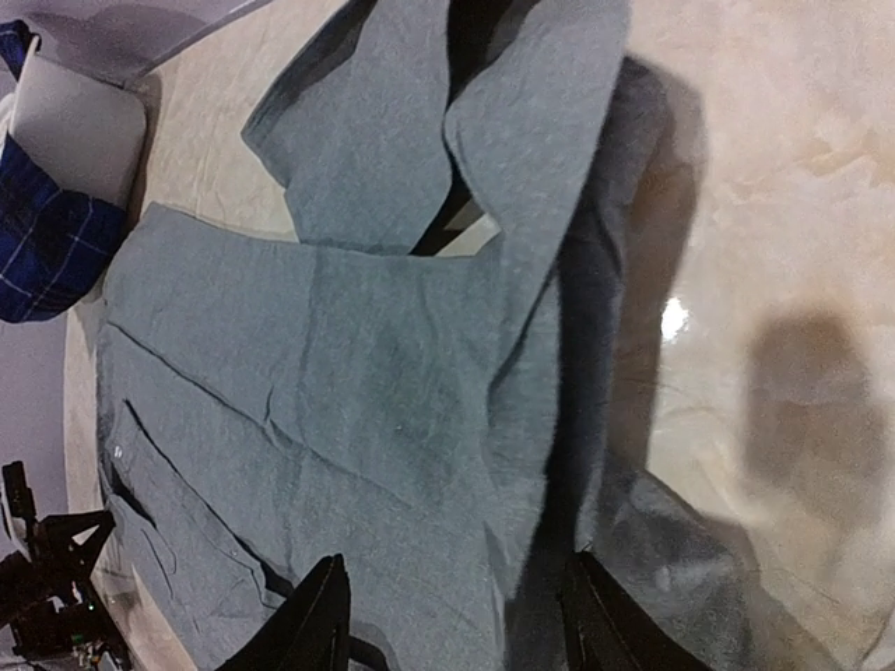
Work out how far the gripper fingertips are from the plaid seen at (x=60, y=236).
=> 41.8 cm.
how far is the grey cloth seen at (x=337, y=392) in front of gripper along the direction its pointing
=> 10.8 cm.
How far do I need to slide sideways to line up with the grey cloth seen at (x=337, y=392)?
=> Left by 4.8 cm.
